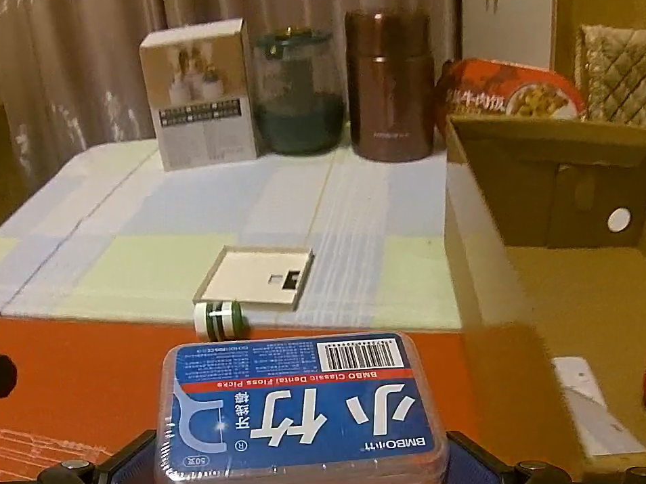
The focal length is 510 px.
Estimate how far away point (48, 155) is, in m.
1.659
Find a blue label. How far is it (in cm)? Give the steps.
Position in the image: (306, 400)
Endpoints: (172, 411), (419, 392)
Span in the image = √((419 − 172)² + (411 − 392)²) = 248 px
Physical span ≈ 6.6 cm
Depth = focal length × physical span ÷ span in the image = 510 × 6.6 ÷ 248 = 13.6 cm
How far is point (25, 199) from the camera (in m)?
1.246
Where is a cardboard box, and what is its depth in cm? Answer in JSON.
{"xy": [194, 67], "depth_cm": 57.0}
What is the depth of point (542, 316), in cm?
36.8
